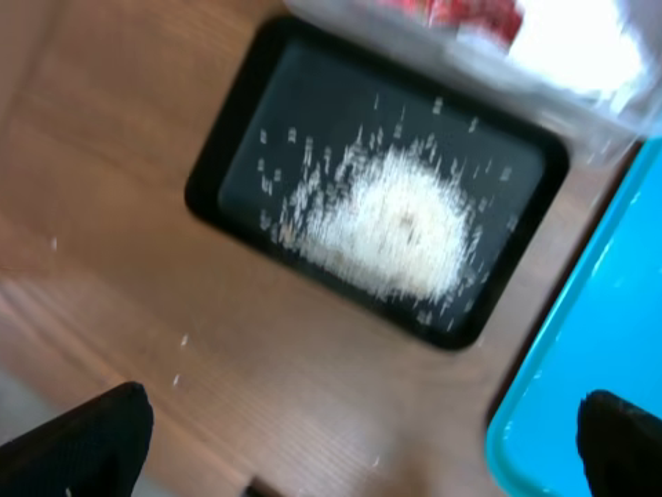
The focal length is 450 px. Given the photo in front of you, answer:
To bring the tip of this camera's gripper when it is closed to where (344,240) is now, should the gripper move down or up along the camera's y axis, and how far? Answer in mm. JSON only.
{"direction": "up", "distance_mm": 41}

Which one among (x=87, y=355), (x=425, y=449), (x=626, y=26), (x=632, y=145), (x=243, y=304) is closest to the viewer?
(x=626, y=26)

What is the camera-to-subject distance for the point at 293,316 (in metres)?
0.405

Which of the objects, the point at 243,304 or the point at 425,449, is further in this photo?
the point at 243,304

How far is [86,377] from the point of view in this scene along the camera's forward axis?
458 mm

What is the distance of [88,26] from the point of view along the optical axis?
17.77 inches

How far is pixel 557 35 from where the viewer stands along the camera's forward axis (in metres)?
0.310

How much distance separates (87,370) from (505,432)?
1.301 feet

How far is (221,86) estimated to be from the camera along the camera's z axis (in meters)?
0.415

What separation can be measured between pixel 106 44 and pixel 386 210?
0.316 meters

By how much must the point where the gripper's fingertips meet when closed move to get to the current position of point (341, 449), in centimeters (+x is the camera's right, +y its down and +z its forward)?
(0.3, 14.4, 30.2)

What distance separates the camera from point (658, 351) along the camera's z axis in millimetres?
328

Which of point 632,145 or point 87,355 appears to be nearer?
point 632,145

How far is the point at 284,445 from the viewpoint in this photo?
0.410m

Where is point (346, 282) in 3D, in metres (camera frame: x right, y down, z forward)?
(0.014, 0.029, 0.388)

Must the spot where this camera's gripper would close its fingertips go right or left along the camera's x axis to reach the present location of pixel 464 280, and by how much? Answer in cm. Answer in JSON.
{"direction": "right", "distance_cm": 10.3}

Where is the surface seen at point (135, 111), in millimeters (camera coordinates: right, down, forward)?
(-183, -130, 439)

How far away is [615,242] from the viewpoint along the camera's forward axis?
1.097 feet

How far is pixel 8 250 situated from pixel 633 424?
0.555 meters

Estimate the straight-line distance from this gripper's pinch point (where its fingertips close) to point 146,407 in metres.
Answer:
0.045

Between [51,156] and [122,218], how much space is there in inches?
3.96

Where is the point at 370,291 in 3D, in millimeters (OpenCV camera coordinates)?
(34, 37, 383)

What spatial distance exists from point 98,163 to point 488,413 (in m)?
0.427

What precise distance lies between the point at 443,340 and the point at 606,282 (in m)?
0.137

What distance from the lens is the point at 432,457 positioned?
0.377 m

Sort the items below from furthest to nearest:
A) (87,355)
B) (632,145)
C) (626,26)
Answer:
(87,355) > (632,145) > (626,26)

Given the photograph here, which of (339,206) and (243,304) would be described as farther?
(243,304)
